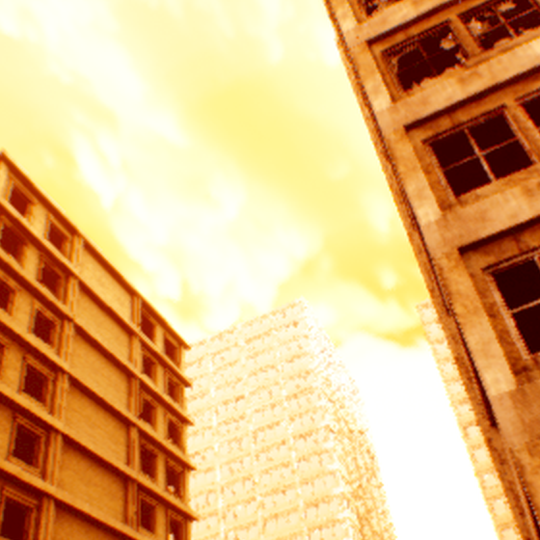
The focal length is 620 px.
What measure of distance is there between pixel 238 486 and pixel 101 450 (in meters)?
48.5

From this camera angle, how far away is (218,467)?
243ft

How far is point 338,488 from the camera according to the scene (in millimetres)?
65066

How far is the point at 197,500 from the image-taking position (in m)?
72.6

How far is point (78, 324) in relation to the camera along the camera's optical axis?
1164 inches

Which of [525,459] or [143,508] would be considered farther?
[143,508]

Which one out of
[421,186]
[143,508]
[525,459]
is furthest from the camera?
[143,508]

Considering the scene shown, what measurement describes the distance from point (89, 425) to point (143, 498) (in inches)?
175

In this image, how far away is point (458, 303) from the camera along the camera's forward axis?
7.59 meters

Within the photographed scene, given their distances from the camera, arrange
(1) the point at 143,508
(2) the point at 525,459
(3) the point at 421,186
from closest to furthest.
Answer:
(2) the point at 525,459 < (3) the point at 421,186 < (1) the point at 143,508

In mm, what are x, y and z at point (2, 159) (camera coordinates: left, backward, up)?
(11935, -30629, 4604)

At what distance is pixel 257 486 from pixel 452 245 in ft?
219

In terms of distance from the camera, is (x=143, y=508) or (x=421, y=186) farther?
(x=143, y=508)

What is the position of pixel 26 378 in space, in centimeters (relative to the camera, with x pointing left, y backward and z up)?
(1036, -2710, -490)

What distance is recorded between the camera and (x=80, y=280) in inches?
1247

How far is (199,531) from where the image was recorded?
69.4 meters

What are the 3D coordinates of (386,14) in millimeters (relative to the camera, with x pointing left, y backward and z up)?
(-2346, -12975, 4819)

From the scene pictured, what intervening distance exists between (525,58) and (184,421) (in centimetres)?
2964

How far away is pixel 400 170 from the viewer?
9747mm

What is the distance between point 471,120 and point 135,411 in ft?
82.0

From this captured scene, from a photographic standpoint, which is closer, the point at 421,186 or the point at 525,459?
the point at 525,459

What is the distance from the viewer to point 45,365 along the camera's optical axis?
26.5 m

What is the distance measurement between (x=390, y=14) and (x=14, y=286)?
19972 millimetres
